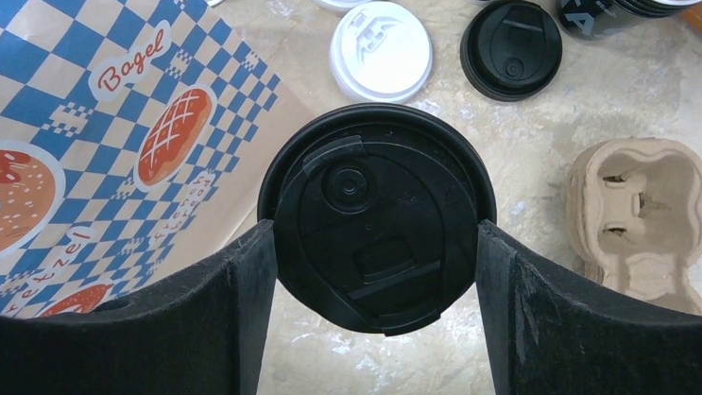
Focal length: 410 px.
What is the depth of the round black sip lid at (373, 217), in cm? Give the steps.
Real size ~ 8.1 cm
Edges: (335, 323), (412, 109)
Size in pixels = sqrt((412 - 335)**2 + (323 - 109)**2) = 227 px
Distance = focal length * real size / size in pixels = 410 * 8.1 / 227 = 14.6 cm
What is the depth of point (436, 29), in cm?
37.6
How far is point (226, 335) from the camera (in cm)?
9.6
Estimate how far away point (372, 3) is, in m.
0.345
